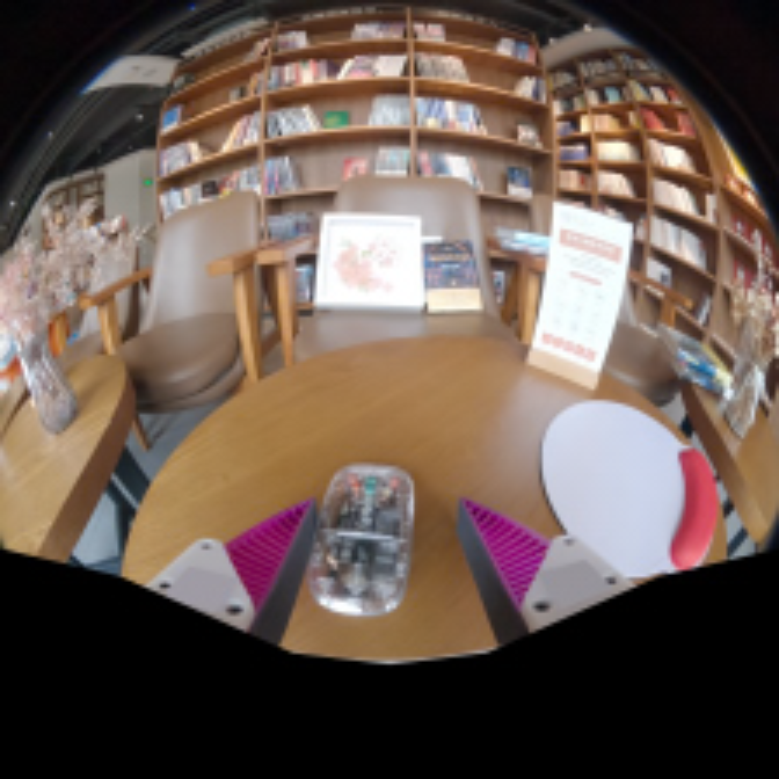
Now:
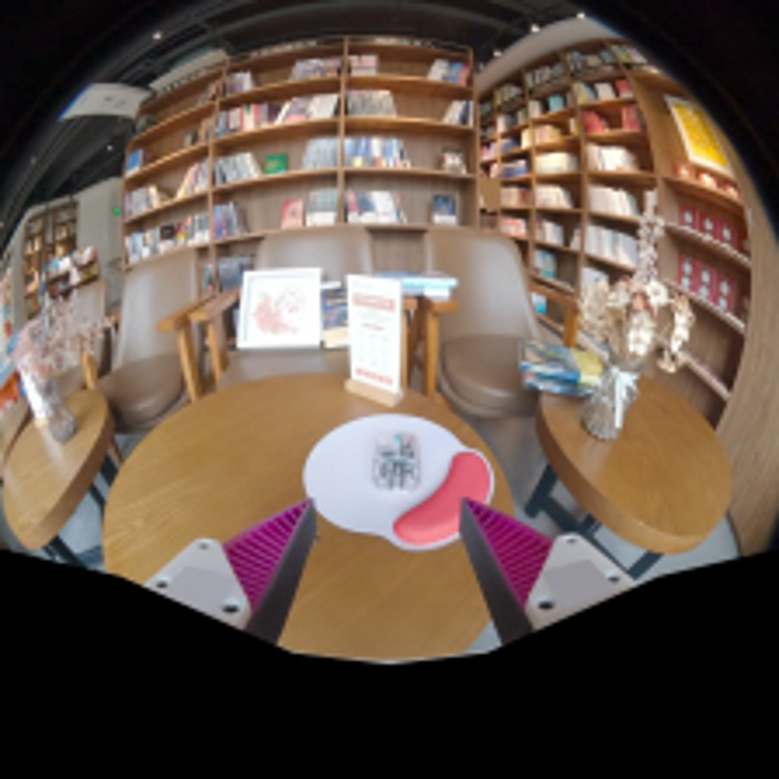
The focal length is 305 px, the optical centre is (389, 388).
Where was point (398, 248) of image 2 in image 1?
hidden
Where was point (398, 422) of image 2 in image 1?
[617, 412]
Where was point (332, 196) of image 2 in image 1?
[402, 155]
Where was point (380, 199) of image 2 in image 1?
[456, 163]
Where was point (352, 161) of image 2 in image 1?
[425, 122]
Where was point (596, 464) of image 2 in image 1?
[743, 461]
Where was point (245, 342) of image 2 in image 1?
[324, 298]
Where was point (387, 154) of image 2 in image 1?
[462, 119]
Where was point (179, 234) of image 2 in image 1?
[223, 190]
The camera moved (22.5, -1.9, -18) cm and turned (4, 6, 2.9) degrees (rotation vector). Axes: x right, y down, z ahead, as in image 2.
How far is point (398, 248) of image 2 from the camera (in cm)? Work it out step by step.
Same point in image 1: hidden, so can't triangulate
Depth by eye ~ 207.0 cm
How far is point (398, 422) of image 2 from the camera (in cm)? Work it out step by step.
Same point in image 1: (617, 412)
Lens distortion: too large to triangulate
Depth by eye ~ 49.7 cm
